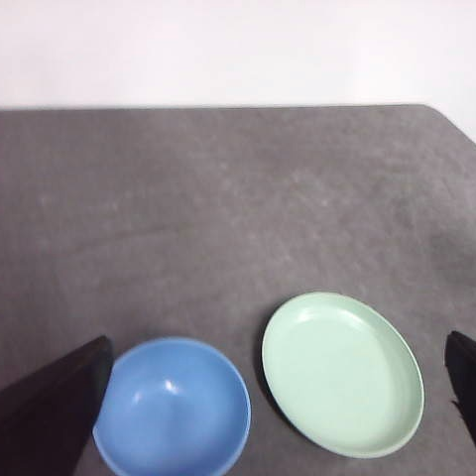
Q1. The gripper should point straight at the green plate seen at <343, 374>. How far must it move in each in-plane direction? I need it in cm. No need to be exact. Count left and down as positive.
A1. (-7, 27)

Q2. Estimate the sideways and vertical offset of the blue bowl seen at <176, 414> from the gripper's line of sight. I need it in cm. No need to be exact. Use signs: + is left and down.
A2. (11, 25)

Q3. What's the forward offset of the green plate seen at <343, 374> from the fingertips along the tool axis? I need it in cm. No need to be exact.
A3. 34

